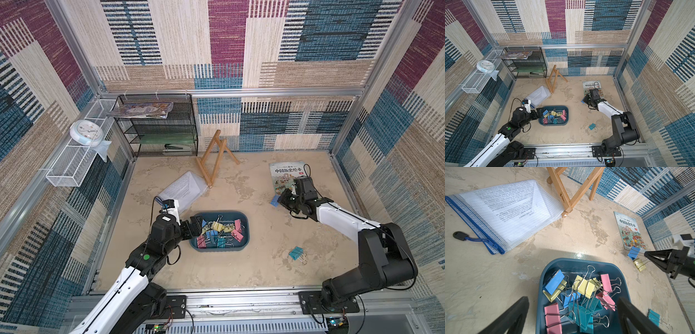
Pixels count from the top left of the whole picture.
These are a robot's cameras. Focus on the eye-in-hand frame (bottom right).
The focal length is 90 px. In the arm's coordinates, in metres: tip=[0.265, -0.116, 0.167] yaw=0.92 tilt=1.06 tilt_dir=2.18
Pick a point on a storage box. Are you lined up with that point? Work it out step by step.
Storage box: at (574, 262)
Going straight down, the gripper lands at: (542, 302)
Offset right in the image ≈ 0.048 m
Offset up in the image ≈ 0.078 m
Image right, in the arm's axes = (cos(yaw), sin(yaw)) = (cos(0.92), sin(0.92)) = (0.606, 0.796)
Image up, in the arm's axes = (-sin(yaw), cos(yaw)) = (-0.796, 0.606)
Move = offset right × image right + offset up × image up = 0.048 × (0.606, 0.796) + 0.078 × (-0.796, 0.606) = (-0.033, 0.085) m
Goal = tip + move = (0.265, -0.116) + (-0.033, 0.085) = (0.232, -0.031) m
Length of the move = √((-0.033)² + 0.085²) = 0.091 m
Lined up (within 0.02 m)? 0.091 ≥ 0.02, so no
